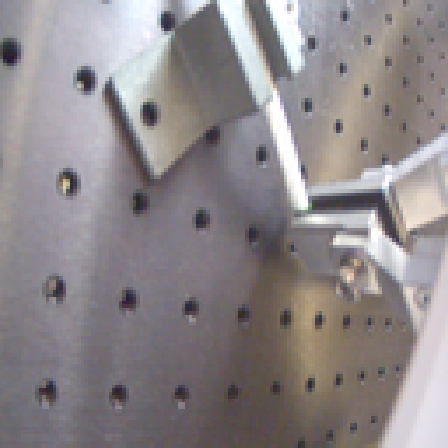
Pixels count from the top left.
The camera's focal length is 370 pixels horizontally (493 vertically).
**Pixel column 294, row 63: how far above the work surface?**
2.9 centimetres

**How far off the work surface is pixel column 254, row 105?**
2.9 centimetres

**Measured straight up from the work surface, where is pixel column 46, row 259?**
0.0 centimetres

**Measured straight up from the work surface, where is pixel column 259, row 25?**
2.4 centimetres

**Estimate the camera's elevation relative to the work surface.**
11.3 centimetres

